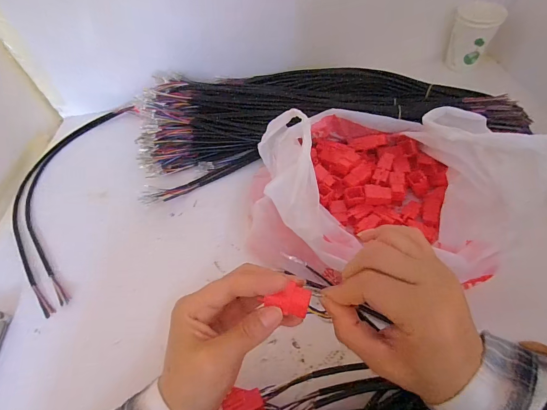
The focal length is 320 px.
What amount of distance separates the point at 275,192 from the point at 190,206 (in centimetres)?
15.9

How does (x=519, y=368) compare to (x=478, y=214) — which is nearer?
(x=519, y=368)

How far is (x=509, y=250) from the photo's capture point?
0.287 m

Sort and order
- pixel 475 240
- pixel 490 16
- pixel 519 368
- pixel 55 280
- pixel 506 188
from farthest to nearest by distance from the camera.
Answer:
pixel 490 16
pixel 55 280
pixel 475 240
pixel 506 188
pixel 519 368

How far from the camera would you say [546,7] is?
19.30 inches

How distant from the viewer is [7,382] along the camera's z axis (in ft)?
0.997

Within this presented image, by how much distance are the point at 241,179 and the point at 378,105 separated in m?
0.238

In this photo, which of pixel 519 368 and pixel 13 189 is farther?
pixel 13 189

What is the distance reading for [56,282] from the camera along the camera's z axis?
0.366m

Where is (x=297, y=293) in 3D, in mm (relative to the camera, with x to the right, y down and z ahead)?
(17, 61, 220)

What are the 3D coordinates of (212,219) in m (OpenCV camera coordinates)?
(-0.078, 0.018, 0.407)

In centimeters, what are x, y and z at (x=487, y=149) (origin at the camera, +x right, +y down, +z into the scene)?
(19.3, -5.0, 28.1)

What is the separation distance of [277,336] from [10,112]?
20.61 inches

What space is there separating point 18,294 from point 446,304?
426 millimetres

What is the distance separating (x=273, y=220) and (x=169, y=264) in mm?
136

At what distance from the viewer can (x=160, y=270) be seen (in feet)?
1.211

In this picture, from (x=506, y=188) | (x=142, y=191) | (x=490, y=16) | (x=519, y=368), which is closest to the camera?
(x=519, y=368)

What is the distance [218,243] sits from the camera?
1.252 ft

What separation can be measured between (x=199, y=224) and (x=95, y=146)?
24.3cm

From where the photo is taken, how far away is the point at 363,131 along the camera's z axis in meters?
0.409

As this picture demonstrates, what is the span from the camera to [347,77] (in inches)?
20.27

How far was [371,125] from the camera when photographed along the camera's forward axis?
0.405 meters
